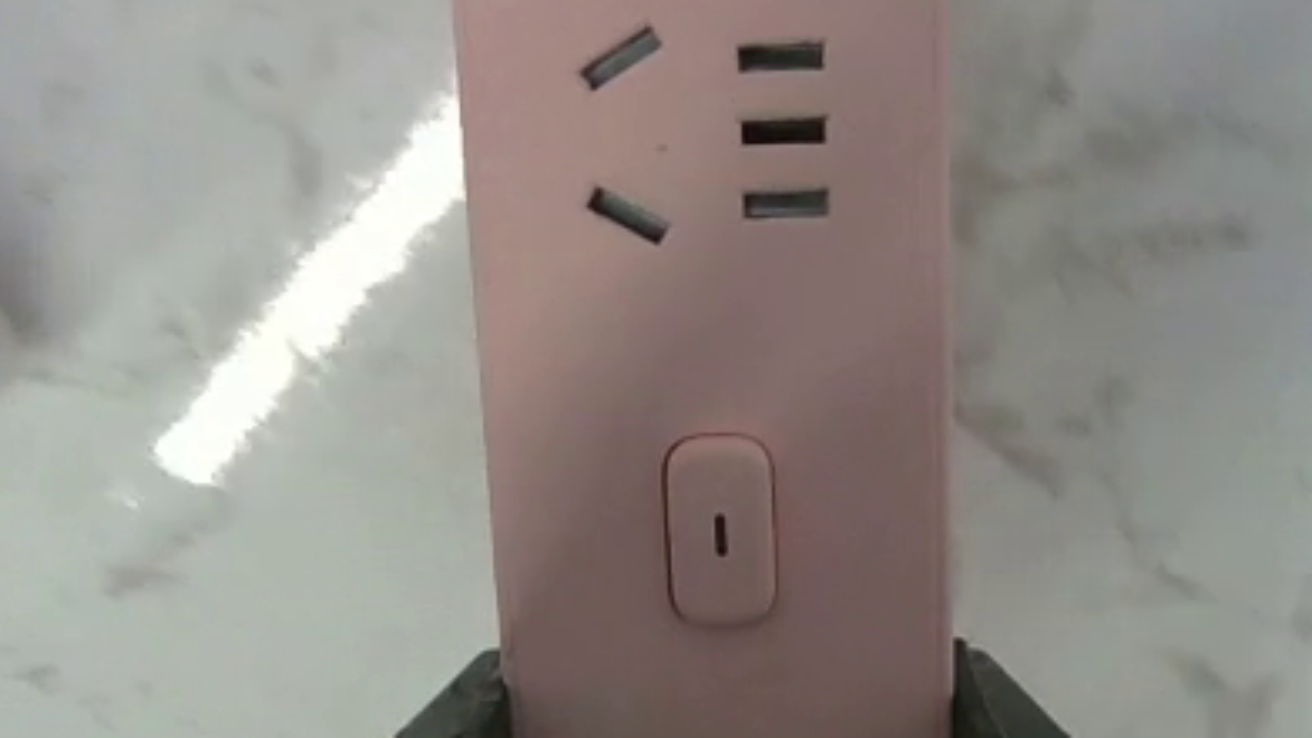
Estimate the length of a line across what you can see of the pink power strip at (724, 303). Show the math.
True span ≈ 4.3 cm
Edges: (478, 308), (947, 299)
Span in the image = sqrt((947 - 478)^2 + (308 - 299)^2) = 469 px
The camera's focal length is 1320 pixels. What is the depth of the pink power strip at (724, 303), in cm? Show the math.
Depth = focal length * true span / span in the image = 1320 * 4.3 / 469 = 12.1 cm
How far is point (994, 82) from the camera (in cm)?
15.7
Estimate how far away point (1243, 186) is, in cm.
16.0
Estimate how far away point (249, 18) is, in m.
0.154
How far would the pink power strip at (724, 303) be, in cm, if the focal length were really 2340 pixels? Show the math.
Depth = focal length * true span / span in the image = 2340 * 4.3 / 469 = 21.5 cm
